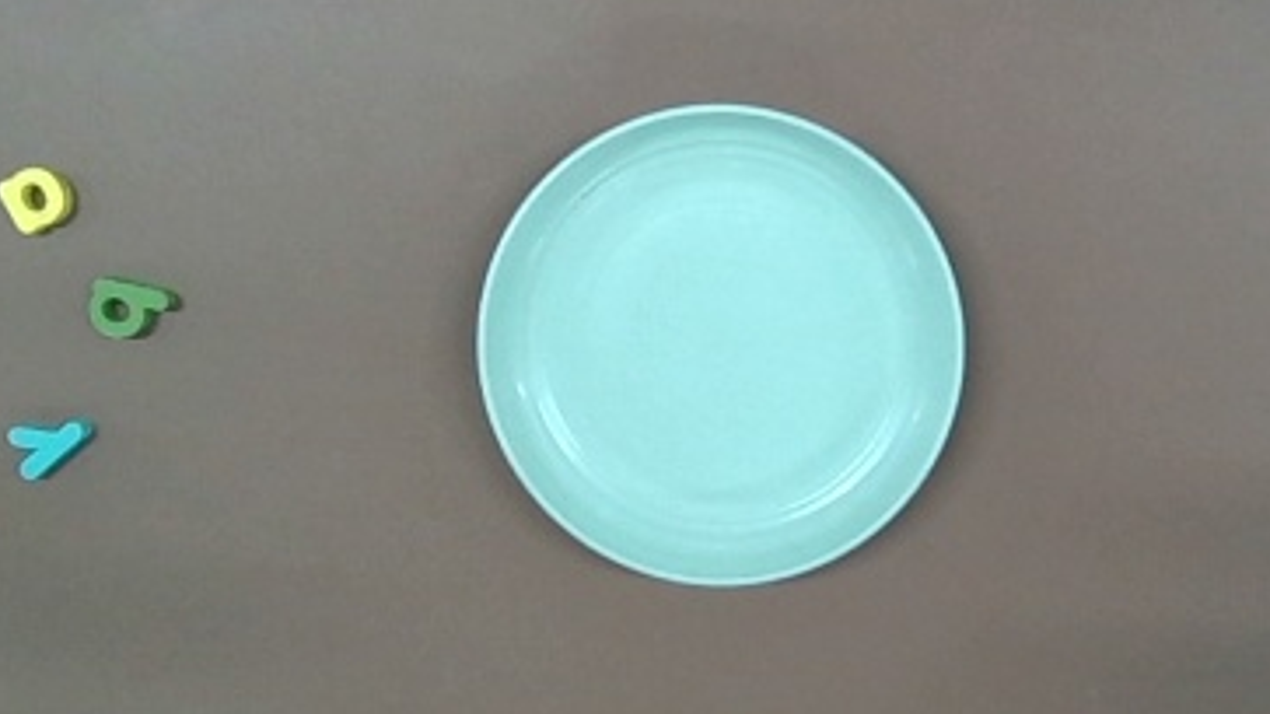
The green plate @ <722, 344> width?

20 centimeters.

